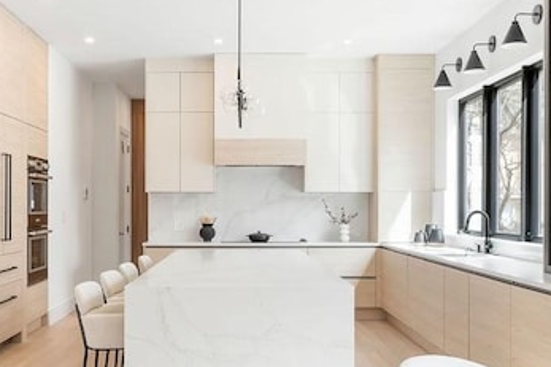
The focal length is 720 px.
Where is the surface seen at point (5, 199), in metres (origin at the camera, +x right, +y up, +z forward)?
(-2.13, -0.13, 5.56)

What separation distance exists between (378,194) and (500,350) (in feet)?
11.1

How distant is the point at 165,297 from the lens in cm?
327

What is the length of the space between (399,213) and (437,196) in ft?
1.36

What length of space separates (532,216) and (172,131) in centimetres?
373

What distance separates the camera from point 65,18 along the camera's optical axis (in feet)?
19.5

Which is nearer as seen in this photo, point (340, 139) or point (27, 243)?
point (27, 243)

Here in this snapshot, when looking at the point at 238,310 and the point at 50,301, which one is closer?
the point at 238,310

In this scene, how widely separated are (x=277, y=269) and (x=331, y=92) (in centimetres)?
383

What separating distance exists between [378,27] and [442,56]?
115cm

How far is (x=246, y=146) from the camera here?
288 inches

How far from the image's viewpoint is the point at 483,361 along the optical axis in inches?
172

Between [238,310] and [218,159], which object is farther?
[218,159]

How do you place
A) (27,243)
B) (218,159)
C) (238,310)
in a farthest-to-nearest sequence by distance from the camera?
(218,159) → (27,243) → (238,310)

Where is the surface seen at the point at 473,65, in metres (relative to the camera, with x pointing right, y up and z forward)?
(1.46, 0.86, 5.38)

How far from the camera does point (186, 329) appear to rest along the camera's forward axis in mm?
3273

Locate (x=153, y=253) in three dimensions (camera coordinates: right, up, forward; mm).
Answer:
(-1272, -727, 7361)

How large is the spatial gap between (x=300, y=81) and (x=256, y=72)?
1.55ft

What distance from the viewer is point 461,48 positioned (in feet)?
21.8

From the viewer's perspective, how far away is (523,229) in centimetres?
549

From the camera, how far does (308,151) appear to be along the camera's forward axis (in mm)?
7509

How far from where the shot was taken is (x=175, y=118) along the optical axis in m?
7.51

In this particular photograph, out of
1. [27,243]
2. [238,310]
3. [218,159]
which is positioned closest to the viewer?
[238,310]
